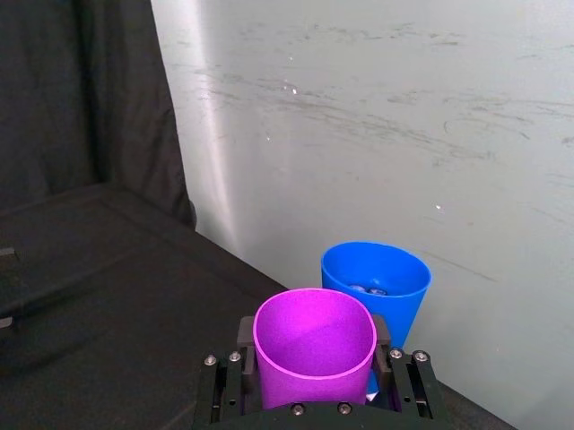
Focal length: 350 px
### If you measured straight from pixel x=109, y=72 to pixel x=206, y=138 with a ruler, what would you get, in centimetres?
30.2

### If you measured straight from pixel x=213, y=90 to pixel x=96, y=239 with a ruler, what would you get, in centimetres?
49.5

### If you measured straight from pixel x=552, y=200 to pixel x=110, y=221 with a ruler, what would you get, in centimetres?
67.2

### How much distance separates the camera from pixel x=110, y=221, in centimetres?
62.0

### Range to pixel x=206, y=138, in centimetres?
98.9

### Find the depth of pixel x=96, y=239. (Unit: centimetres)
57.1

